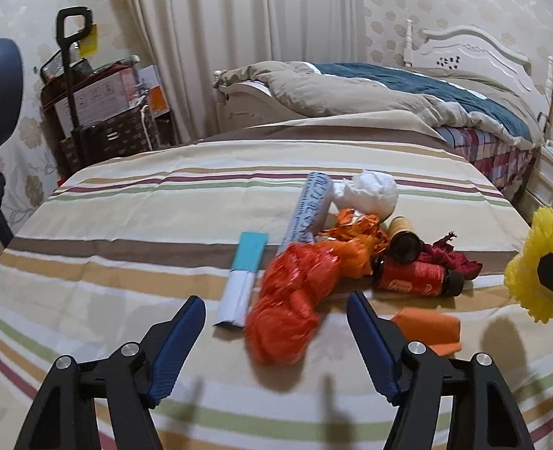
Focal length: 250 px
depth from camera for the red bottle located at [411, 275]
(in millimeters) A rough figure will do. around 157 mm
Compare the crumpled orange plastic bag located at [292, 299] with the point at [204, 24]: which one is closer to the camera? the crumpled orange plastic bag located at [292, 299]
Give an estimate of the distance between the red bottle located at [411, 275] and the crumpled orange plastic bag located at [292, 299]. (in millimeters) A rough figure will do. around 91 mm
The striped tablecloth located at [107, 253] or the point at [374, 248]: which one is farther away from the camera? the striped tablecloth located at [107, 253]
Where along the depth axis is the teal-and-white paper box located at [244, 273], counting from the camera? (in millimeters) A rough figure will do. around 181 mm
